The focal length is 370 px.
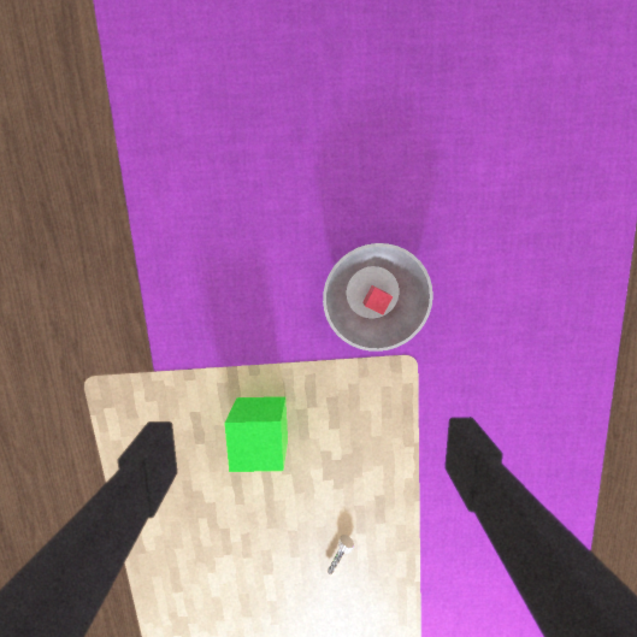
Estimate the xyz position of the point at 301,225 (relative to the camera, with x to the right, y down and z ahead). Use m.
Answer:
(-0.018, -0.095, 0.378)

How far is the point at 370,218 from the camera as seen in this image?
37.6 cm

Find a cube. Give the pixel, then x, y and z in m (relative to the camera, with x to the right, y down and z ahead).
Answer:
(377, 300), at (0.058, -0.019, 0.371)

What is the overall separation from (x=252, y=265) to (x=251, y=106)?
0.150 metres

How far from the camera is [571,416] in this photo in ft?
1.406

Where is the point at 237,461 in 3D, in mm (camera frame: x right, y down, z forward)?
(-82, 144, 378)

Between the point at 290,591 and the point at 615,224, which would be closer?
the point at 615,224

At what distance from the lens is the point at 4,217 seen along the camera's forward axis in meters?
1.134

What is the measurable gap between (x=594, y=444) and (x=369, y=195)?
0.387 meters

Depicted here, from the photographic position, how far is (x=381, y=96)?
13.75 inches

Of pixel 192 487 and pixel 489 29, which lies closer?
pixel 489 29

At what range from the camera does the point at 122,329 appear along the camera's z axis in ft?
4.000

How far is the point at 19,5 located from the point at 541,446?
5.137 ft

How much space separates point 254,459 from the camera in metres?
0.378

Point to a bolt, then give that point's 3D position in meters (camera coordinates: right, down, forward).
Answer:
(343, 546), at (0.029, 0.271, 0.449)

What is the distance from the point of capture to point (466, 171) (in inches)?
14.38

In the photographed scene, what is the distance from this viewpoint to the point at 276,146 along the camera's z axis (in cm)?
36.0

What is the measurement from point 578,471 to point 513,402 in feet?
0.409

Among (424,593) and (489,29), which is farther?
(424,593)

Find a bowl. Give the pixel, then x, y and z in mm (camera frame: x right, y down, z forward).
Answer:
(387, 277), at (70, -43, 386)
